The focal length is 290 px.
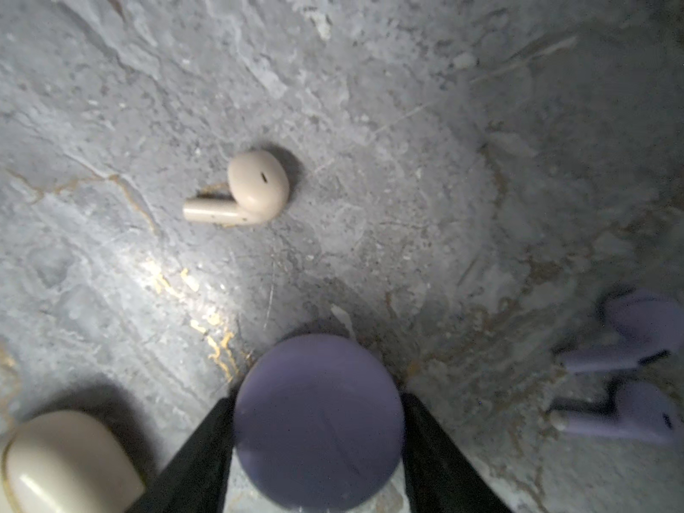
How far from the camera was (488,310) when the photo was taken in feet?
0.32

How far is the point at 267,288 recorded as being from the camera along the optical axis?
3.48 inches

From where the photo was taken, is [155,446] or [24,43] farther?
[155,446]

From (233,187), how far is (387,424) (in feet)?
0.23

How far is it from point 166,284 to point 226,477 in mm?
53

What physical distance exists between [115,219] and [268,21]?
0.07m

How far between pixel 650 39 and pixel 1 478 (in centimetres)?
20.7

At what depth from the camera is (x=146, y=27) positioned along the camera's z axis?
0.235 ft

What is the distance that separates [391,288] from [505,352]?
44 millimetres

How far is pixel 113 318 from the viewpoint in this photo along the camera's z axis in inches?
3.38

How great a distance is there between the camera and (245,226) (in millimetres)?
84

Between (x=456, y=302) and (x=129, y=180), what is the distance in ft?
0.35

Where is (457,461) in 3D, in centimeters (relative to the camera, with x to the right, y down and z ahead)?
(2.6, 4.4, 7.0)

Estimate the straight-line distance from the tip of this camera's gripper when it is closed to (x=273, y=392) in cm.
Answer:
2.6

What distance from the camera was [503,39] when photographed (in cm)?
8.1

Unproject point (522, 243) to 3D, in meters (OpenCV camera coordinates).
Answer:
(0.055, -0.004, 0.093)

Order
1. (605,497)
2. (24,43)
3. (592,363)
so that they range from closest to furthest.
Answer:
(24,43) < (592,363) < (605,497)

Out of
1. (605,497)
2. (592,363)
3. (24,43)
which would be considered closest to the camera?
(24,43)

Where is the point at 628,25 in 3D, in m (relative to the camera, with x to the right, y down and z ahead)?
(0.077, -0.058, 0.083)

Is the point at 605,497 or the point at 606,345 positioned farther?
the point at 605,497

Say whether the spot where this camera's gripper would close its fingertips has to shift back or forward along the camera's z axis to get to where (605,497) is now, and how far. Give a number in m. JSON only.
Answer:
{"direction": "forward", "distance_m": 0.018}

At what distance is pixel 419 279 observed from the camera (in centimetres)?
9.2

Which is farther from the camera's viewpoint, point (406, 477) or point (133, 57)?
point (406, 477)

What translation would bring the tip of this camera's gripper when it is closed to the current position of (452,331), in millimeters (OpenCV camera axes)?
(43, -26, 1)

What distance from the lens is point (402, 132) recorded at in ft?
0.27

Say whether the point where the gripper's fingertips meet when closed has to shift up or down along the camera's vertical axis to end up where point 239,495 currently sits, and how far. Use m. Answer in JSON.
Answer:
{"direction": "down", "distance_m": 0.031}

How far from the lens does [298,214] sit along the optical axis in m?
0.09
